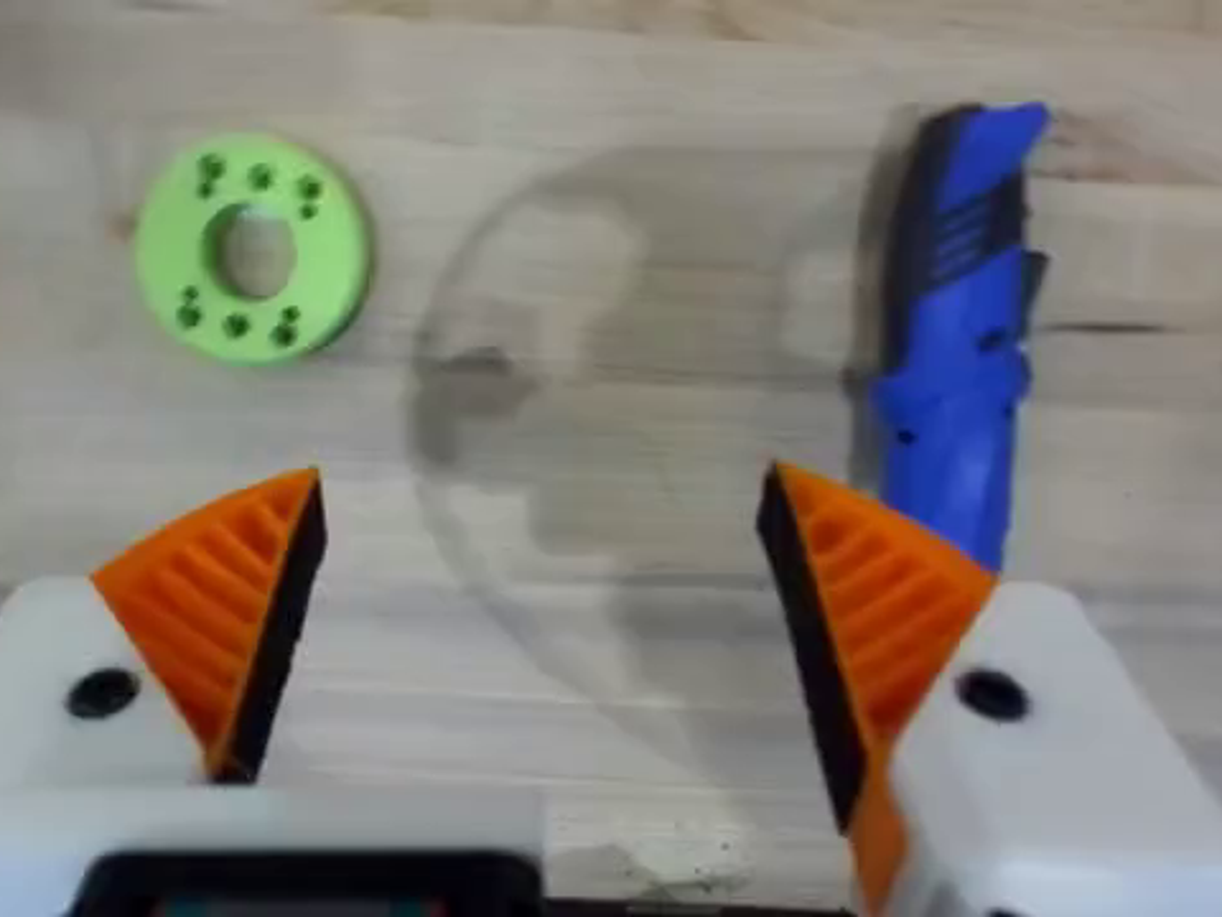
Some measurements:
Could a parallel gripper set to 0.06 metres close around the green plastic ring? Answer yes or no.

No.

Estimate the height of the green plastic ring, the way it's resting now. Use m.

Approximately 0.021 metres.

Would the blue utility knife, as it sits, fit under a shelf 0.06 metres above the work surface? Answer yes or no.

Yes.

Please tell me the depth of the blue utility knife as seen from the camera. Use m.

Approximately 0.346 metres.

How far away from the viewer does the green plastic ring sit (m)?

Approximately 0.361 metres.

